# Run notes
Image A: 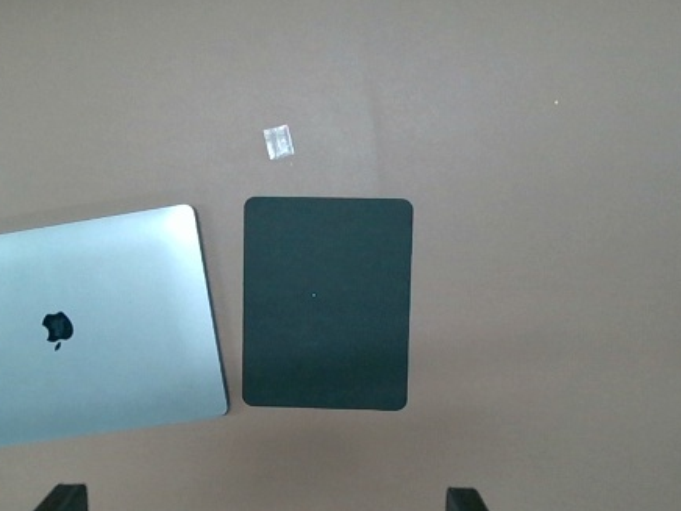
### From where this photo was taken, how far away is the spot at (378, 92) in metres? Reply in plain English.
The camera is 0.581m from the spot at (378, 92).

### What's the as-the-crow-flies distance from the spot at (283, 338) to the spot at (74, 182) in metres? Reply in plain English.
Somewhere around 0.257m.

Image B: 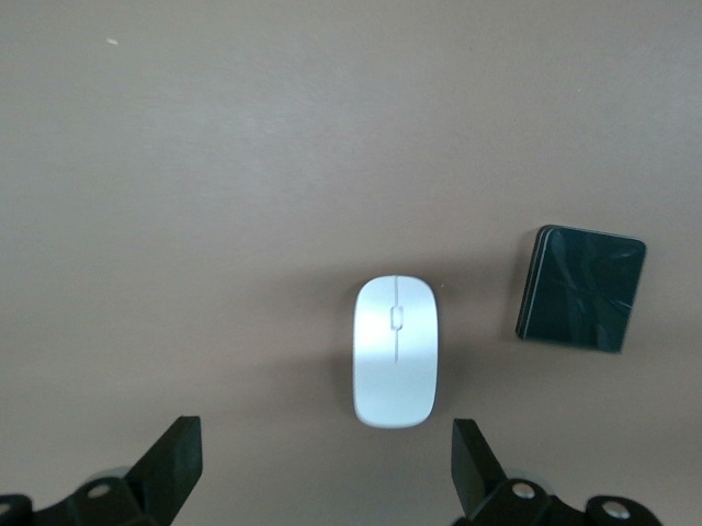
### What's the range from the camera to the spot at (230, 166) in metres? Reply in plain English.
0.293m from the camera.

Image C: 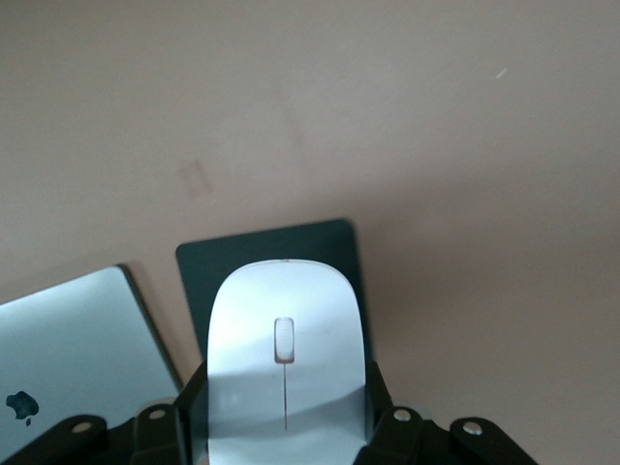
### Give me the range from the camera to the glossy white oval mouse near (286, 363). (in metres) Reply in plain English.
Roughly 0.131m from the viewpoint.

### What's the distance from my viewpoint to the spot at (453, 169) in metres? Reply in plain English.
Approximately 0.307m.

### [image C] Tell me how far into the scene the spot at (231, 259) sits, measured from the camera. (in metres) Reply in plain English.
Estimated at 0.334m.

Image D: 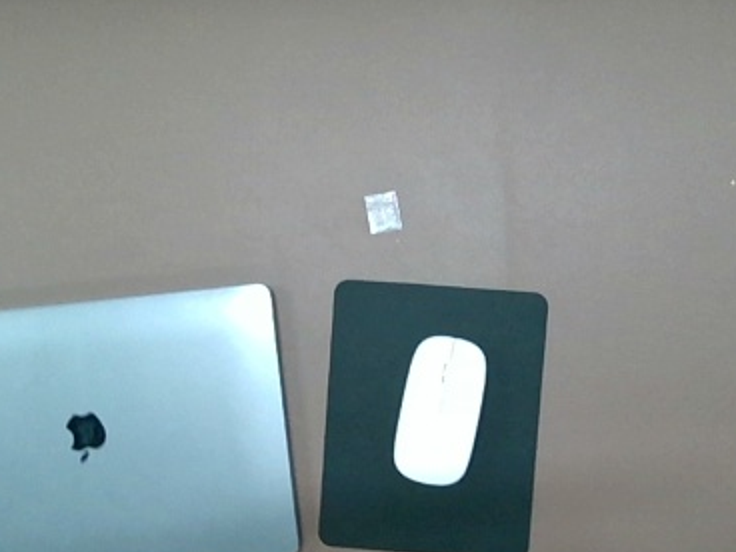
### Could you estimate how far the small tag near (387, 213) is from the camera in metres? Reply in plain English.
That's 0.598m.

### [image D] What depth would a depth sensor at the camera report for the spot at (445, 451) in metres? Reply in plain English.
Around 0.581m.

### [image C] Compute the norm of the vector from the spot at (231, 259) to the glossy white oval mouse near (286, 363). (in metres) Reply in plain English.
~0.214m

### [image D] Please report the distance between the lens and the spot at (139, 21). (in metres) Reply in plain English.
It's roughly 0.622m from the lens.

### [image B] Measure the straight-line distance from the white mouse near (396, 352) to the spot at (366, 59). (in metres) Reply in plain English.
My estimate is 0.200m.

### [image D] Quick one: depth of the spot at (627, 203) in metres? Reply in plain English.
Approximately 0.581m.

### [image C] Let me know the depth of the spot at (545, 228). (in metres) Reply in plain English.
Around 0.313m.

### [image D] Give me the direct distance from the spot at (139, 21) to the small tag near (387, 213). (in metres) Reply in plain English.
It comes to 0.239m.

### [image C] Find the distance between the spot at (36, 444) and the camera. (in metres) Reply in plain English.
Roughly 0.100m from the viewpoint.

